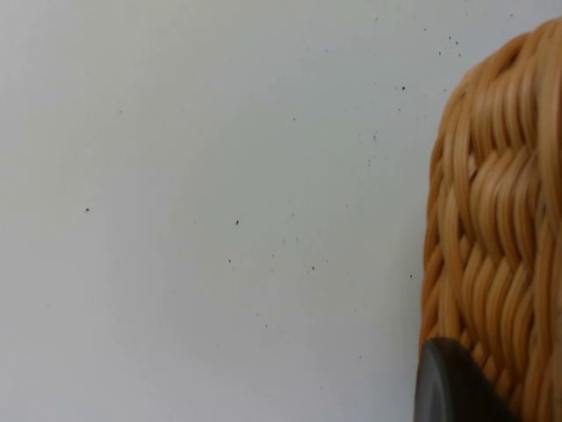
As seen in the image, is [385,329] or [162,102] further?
[385,329]

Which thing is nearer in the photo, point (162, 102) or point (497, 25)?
point (162, 102)

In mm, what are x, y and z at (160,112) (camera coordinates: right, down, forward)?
(-42, -37, 184)

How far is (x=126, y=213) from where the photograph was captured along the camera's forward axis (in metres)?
0.181

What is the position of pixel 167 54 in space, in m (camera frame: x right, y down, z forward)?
(-0.040, -0.056, 0.184)

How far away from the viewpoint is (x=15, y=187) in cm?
16.7

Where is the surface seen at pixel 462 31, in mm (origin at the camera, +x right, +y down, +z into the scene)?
(77, -81, 234)

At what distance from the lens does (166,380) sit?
191mm

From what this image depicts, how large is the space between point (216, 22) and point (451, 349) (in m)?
0.138

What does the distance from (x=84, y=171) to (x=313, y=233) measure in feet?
0.283

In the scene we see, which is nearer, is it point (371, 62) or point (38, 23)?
point (38, 23)

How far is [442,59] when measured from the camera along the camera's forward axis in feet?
0.756

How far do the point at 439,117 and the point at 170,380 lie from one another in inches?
6.01

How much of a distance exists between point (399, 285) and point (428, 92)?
0.083 metres

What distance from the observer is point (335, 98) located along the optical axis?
211 mm

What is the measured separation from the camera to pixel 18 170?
0.167 meters

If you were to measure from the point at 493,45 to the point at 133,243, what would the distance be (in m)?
0.177

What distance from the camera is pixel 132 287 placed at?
18.4cm

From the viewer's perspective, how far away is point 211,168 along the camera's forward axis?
193 millimetres

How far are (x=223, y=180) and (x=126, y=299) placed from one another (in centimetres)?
5.3

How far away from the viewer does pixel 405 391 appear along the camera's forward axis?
23.7 centimetres
